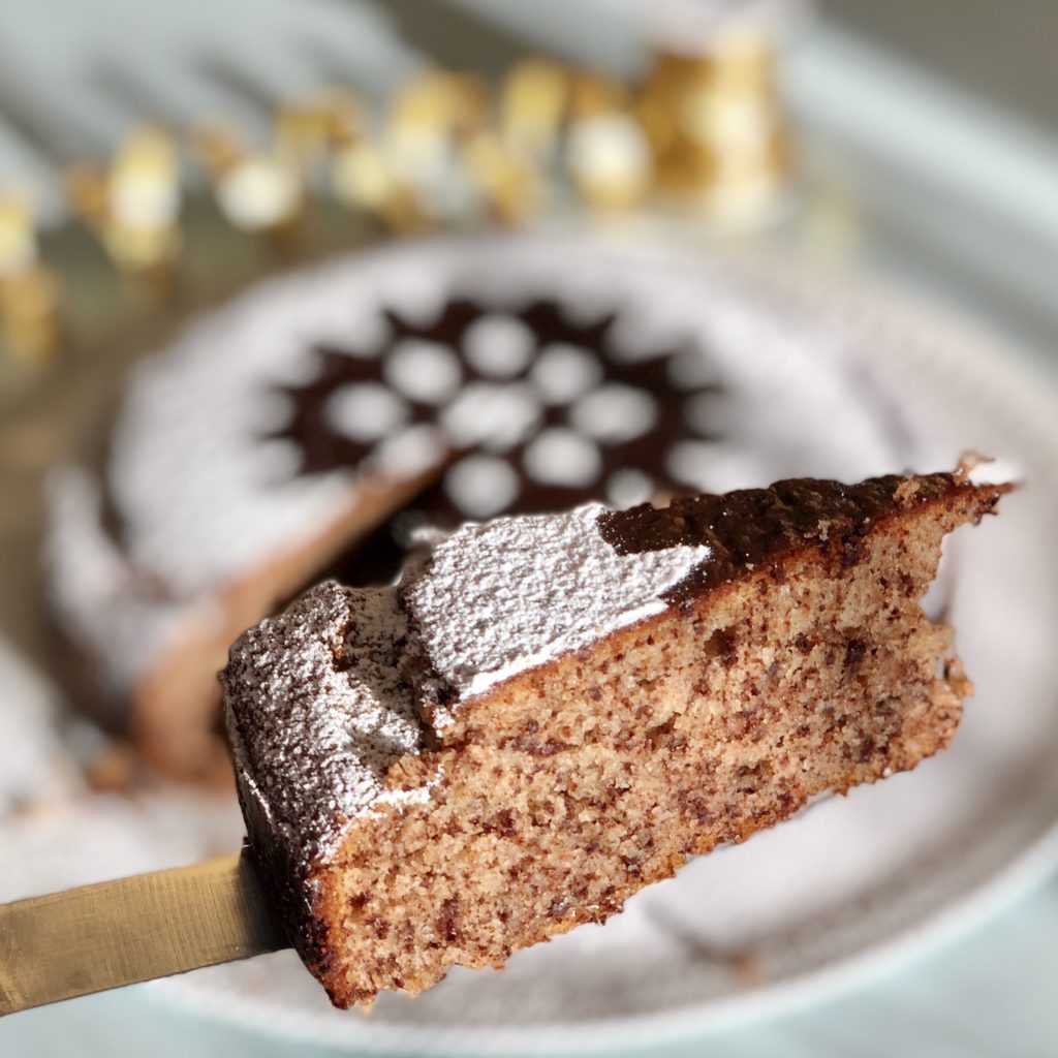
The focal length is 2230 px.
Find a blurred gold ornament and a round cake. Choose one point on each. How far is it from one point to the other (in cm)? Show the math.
Blurred gold ornament: at (715, 119), depth ≈ 71.4 cm
Round cake: at (421, 438), depth ≈ 57.9 cm
Difference in the image plane ≈ 13.9 cm
Depth difference = 71.4 - 57.9 = 13.5 cm
Total distance = √(difference in the image plane² + depth difference²) = √(13.9² + 13.5²) = 19.4 cm
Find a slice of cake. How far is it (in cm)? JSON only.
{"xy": [582, 710], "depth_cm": 33.5}
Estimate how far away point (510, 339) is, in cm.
60.7
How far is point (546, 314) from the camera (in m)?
0.61
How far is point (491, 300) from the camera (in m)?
0.62
